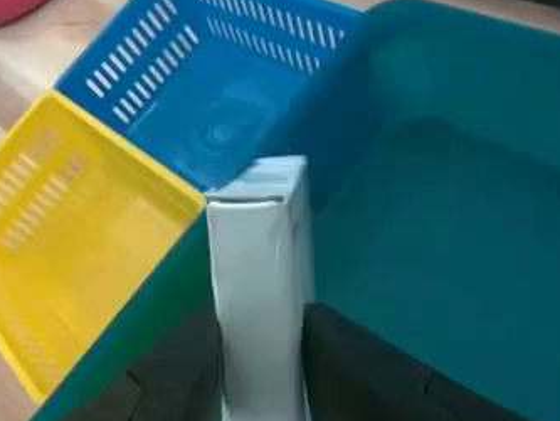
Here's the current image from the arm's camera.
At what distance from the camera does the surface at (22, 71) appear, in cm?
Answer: Estimated at 43.7 centimetres.
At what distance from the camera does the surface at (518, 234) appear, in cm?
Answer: Estimated at 24.5 centimetres.
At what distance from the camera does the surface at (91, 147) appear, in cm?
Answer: Estimated at 33.5 centimetres.
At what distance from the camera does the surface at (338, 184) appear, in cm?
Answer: Estimated at 28.2 centimetres.
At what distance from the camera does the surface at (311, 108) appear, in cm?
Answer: Estimated at 24.5 centimetres.
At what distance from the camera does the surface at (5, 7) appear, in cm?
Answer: Estimated at 46.5 centimetres.
